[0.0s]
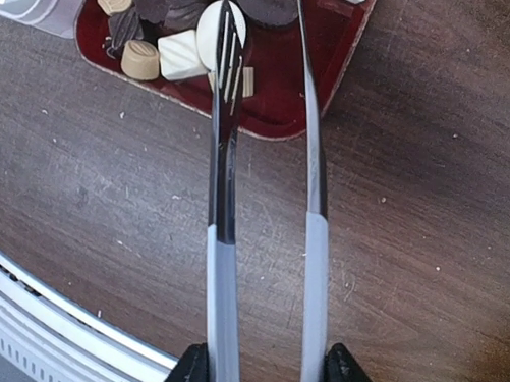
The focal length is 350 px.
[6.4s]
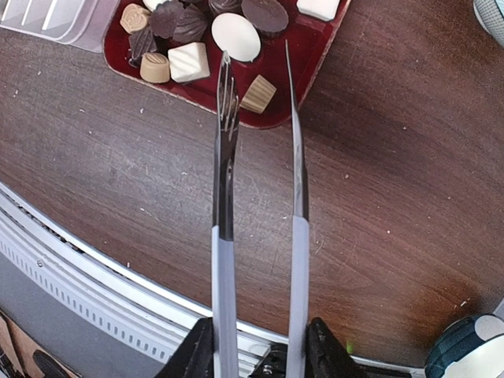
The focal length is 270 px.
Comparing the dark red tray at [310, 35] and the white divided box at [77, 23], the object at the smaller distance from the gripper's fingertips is the dark red tray.
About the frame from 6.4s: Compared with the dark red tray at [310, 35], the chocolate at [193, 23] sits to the left in the photo.
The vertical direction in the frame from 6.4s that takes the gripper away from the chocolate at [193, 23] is down.
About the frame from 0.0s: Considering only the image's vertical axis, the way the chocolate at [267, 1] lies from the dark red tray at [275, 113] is up.
